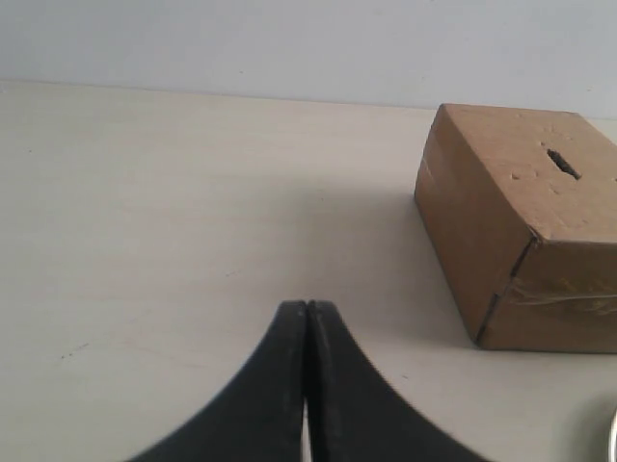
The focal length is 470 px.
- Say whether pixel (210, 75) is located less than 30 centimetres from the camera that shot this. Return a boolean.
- False
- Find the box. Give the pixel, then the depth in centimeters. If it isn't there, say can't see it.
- (501, 221), 30.5 centimetres
